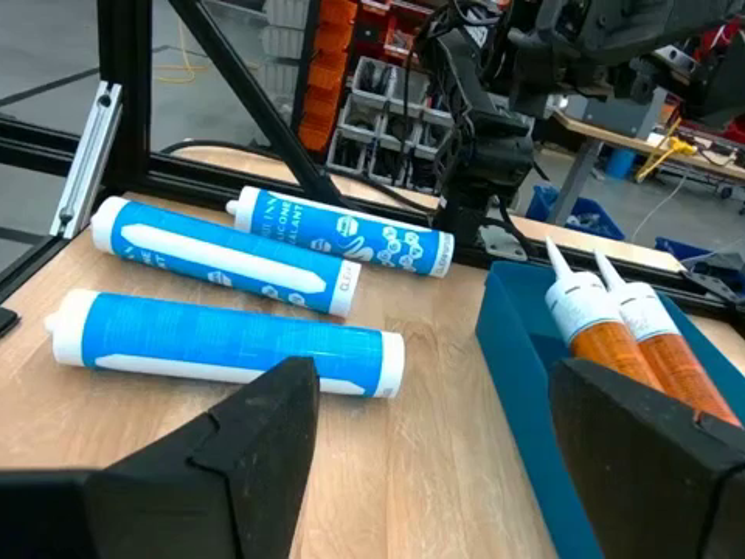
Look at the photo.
Measure the sideways offset of the orange sealant tube @ [677, 367] from the jaws.
(A) right by 8 in (B) left by 8 in
=> (A)
With respect to the TCP, which is closer, the blue tube @ [331, 230] or the blue-and-white tube @ [121, 333]?
(A) the blue-and-white tube (B) the blue tube
=> (A)
Give the up/down error between the gripper's forward axis and the orange sealant tube @ [677, 367], measured in the wrist camera view.
(A) up by 5 in (B) down by 5 in
=> (B)
How deep is the orange sealant tube @ [677, 367] relative to the fingertips, in the gripper's pointing direction?
(A) 8 in (B) 4 in (C) 2 in (D) 1 in
=> (A)
